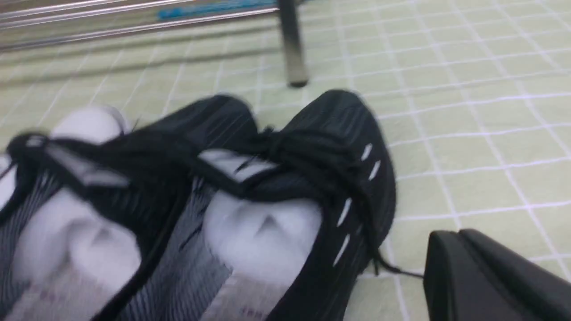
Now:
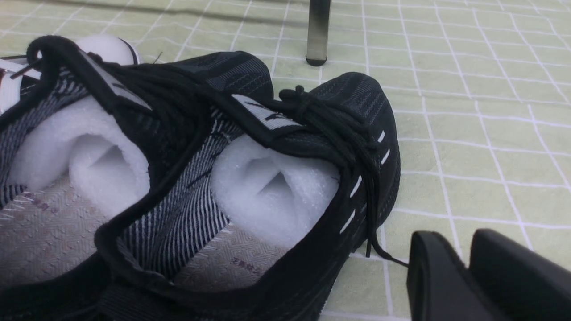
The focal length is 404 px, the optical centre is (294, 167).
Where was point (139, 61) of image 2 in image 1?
[127, 125]
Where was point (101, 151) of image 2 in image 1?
[95, 229]
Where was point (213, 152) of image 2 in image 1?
[200, 207]
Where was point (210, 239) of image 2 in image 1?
[215, 294]
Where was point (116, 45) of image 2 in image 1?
[100, 117]
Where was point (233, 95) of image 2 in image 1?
[200, 155]
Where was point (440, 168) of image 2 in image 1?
[437, 166]
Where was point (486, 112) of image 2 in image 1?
[475, 98]
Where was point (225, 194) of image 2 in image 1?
[221, 245]
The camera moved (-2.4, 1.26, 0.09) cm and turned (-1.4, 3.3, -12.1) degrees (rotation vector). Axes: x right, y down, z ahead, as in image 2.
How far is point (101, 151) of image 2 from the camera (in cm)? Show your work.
In image 1: (95, 229)
Lens distortion: small
With the camera's turn undone = (95, 229) rotated by (1.4, -3.3, 12.1) degrees = (58, 174)
Shift in x = 58 - 101 = -43 px
Pixels from centre = 58 - 294 = -236 px
Depth = (focal length * move right - pixels from centre * move ahead) / shift = (404 * (-2.4) - (-236) * 0.09) / (-43) = (-969.6 - (-21.24)) / (-43) = -948.36 / (-43) = 22.1 cm
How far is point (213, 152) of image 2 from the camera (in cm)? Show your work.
In image 1: (200, 207)
Lens distortion: small
With the camera's turn undone = (200, 207) rotated by (1.4, -3.3, 12.1) degrees = (170, 174)
Shift in x = 170 - 213 = -43 px
Pixels from centre = 170 - 294 = -124 px
Depth = (focal length * move right - pixels from centre * move ahead) / shift = (404 * (-2.4) - (-124) * 0.09) / (-43) = (-969.6 - (-11.16)) / (-43) = -958.44 / (-43) = 22.3 cm
